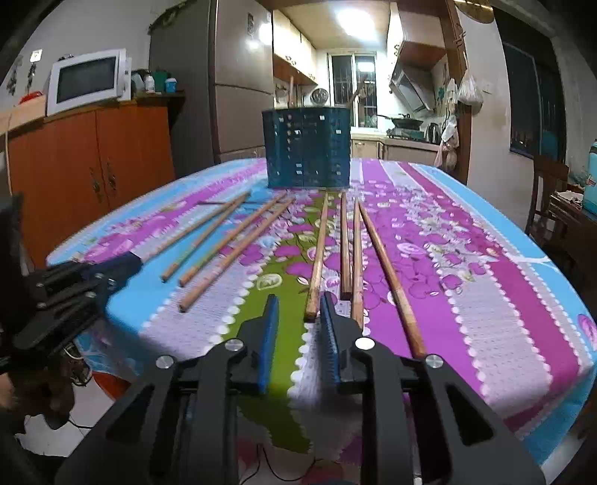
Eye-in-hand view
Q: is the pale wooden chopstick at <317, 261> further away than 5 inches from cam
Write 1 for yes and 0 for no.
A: 1
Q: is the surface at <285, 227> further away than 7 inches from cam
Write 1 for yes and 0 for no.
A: 1
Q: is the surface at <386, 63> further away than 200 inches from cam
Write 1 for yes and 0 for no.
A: 0
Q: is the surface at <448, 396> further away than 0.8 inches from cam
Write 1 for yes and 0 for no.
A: 1
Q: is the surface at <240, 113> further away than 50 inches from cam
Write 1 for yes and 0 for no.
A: 0
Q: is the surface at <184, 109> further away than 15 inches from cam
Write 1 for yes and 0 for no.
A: 1
